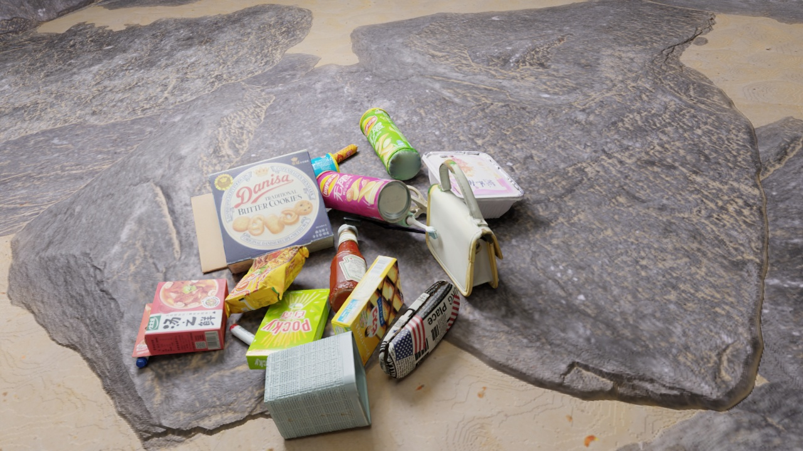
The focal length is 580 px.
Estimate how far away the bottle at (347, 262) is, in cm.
90.5
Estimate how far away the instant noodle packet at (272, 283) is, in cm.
87.8
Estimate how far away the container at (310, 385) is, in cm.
70.1
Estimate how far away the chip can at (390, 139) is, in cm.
119.1
